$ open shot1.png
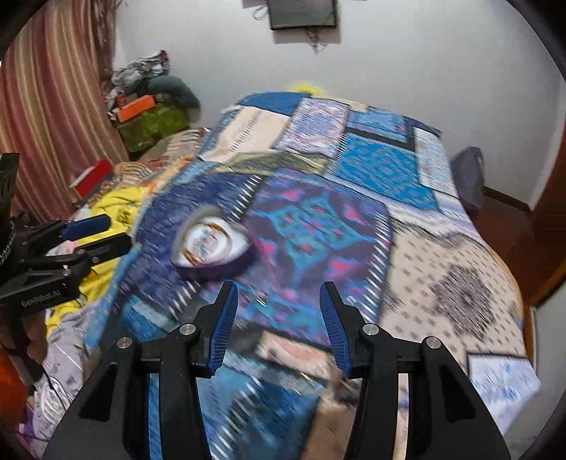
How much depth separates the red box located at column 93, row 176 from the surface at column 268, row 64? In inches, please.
9.3
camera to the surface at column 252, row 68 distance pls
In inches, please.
45.9
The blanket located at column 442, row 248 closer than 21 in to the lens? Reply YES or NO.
YES
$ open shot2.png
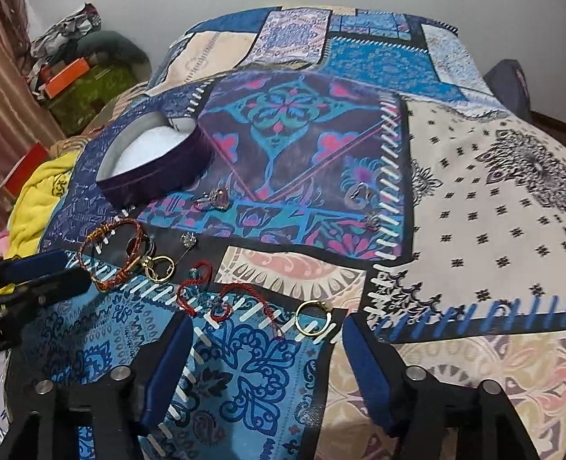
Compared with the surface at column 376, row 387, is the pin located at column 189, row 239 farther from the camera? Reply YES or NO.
YES
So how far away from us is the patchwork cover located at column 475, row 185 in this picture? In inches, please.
5.8
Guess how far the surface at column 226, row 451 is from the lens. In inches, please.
3.6
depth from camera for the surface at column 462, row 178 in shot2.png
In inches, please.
6.5
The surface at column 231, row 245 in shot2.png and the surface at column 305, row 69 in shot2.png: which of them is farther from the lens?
surface at column 305, row 69 in shot2.png
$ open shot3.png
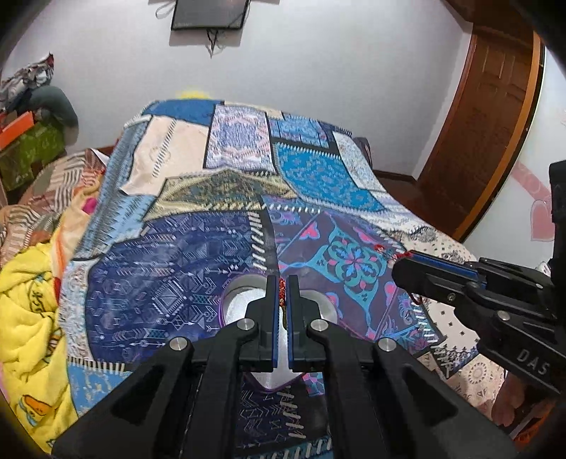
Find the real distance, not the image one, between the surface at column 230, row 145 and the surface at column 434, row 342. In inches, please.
23.1
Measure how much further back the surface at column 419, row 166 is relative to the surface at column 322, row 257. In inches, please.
64.9
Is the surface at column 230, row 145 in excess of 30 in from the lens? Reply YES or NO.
NO
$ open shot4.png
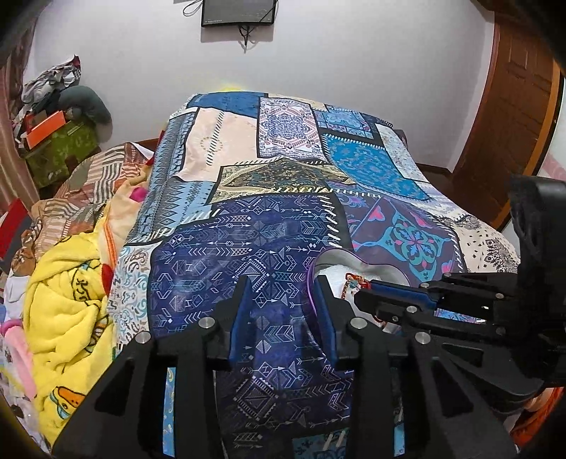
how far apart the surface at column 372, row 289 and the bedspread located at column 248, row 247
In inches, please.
4.8
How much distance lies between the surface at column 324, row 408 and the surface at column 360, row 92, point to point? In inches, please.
62.9
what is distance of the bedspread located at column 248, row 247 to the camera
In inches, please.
8.4
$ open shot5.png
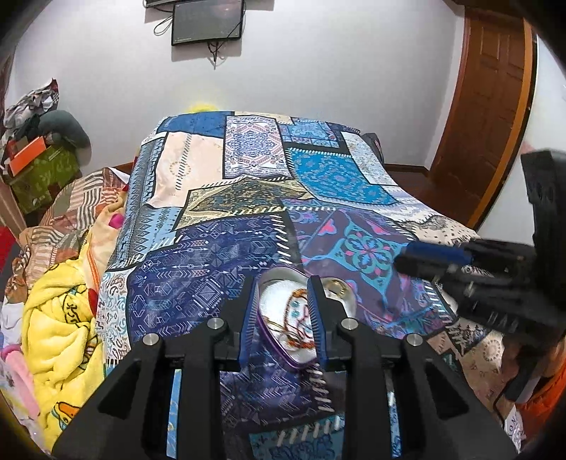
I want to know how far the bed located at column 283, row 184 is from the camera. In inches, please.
17.4
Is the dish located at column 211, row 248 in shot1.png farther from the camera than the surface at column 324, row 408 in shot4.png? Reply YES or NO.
YES
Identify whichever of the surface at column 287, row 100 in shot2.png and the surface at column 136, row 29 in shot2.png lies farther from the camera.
surface at column 136, row 29 in shot2.png
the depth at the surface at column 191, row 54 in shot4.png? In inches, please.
34.6
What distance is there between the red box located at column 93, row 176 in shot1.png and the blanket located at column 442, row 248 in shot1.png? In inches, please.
57.5
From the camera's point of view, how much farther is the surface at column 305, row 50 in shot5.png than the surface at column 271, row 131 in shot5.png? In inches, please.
14.9
